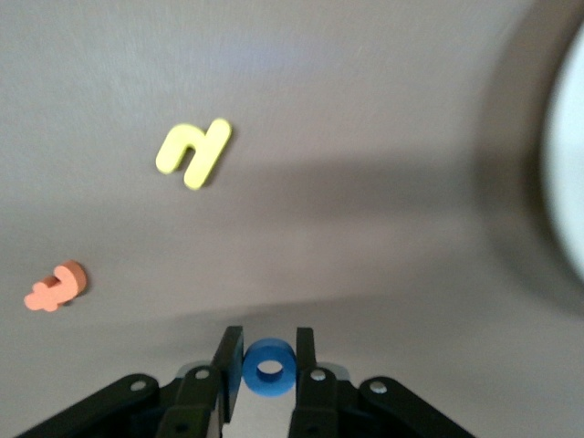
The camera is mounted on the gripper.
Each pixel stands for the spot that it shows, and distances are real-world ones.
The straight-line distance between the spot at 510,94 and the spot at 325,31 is 8.9cm.
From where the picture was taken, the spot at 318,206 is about 17.4cm away.
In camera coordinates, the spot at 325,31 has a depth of 15.5cm.
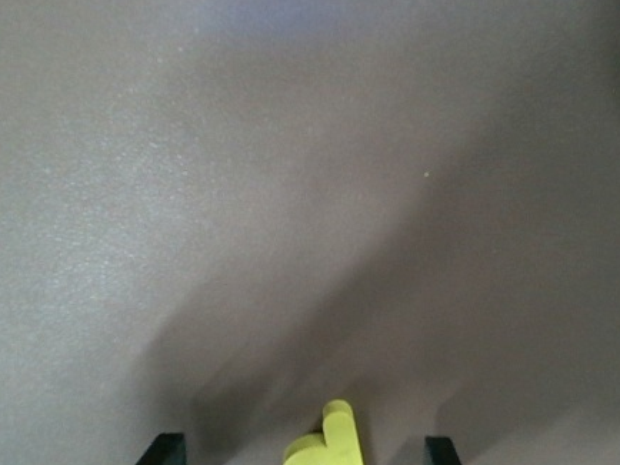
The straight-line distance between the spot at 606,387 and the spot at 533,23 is 10.2cm.
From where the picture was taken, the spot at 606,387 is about 15.2cm away.
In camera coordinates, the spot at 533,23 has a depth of 13.4cm.
